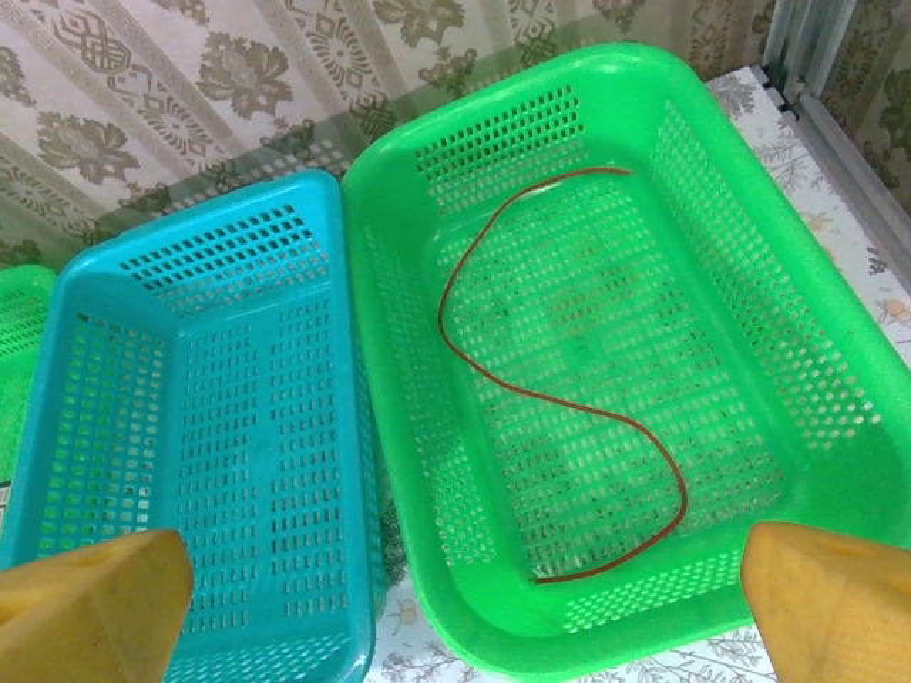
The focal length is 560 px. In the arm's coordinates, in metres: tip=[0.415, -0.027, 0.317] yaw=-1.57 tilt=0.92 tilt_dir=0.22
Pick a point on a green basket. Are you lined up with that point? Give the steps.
Green basket: pixel (665, 295)
Where the gripper would land if lowered straight down: (593, 592)
Error right in the picture ≈ 0.076 m
Error up in the picture ≈ 0.200 m
Picture right, in the arm's axes = (cos(yaw), sin(yaw)) = (cos(-1.57), sin(-1.57)) = (0.001, -1.000)
Picture up, in the arm's axes = (-sin(yaw), cos(yaw)) = (1.000, 0.001)
Move = error right × picture right + error up × picture up = 0.076 × (0.001, -1.000) + 0.200 × (1.000, 0.001) = (0.200, -0.076) m
New position = tip + move = (0.415, -0.027) + (0.200, -0.076) = (0.615, -0.103) m
Distance to move = √(0.200² + (-0.076)²) = 0.214 m
Lined up (within 0.02 m)? 0.214 ≥ 0.02, so no
